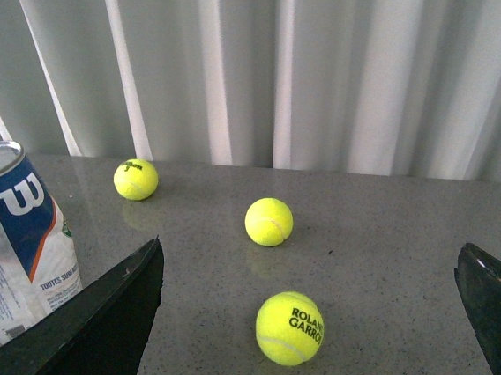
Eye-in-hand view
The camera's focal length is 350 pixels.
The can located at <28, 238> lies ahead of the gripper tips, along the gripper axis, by 11.8 centimetres.
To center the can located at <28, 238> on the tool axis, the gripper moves 18.8 centimetres to the left and 9.9 centimetres down.
